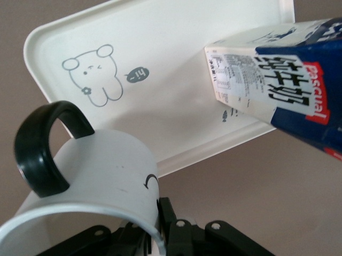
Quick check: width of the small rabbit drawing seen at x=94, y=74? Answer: Maybe 51 millimeters.
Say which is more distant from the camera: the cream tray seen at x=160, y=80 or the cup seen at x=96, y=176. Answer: I think the cream tray.
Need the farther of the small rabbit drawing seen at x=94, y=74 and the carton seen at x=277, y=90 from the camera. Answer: It would be the small rabbit drawing.
